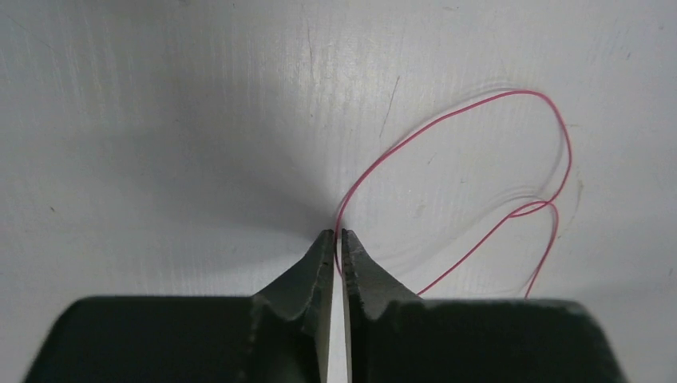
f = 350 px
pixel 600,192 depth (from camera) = 0.19m.
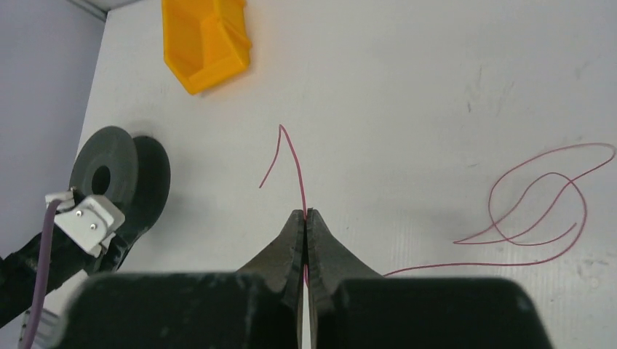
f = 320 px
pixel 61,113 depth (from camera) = 0.73m.
